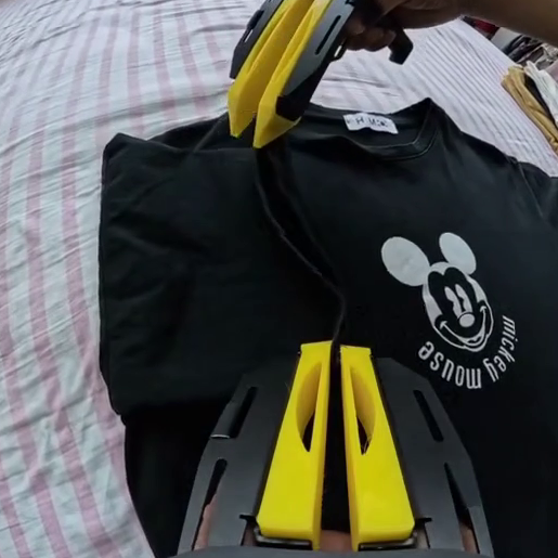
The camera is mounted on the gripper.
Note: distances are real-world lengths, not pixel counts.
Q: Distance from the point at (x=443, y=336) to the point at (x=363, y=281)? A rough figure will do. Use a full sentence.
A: The estimated distance from the point at (x=443, y=336) to the point at (x=363, y=281) is 0.10 m.
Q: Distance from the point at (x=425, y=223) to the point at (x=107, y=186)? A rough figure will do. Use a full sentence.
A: The estimated distance from the point at (x=425, y=223) to the point at (x=107, y=186) is 0.35 m.
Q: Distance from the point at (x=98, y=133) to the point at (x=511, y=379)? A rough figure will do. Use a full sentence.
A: The estimated distance from the point at (x=98, y=133) to the point at (x=511, y=379) is 0.57 m.
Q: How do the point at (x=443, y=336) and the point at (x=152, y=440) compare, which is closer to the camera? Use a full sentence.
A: Between the point at (x=443, y=336) and the point at (x=152, y=440), the lens is nearest to the point at (x=152, y=440).
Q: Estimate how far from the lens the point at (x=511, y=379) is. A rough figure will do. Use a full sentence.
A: Measured from the camera, the point at (x=511, y=379) is 0.27 m away.
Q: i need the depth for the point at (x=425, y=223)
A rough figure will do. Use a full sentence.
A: The point at (x=425, y=223) appears at a camera distance of 0.34 m.
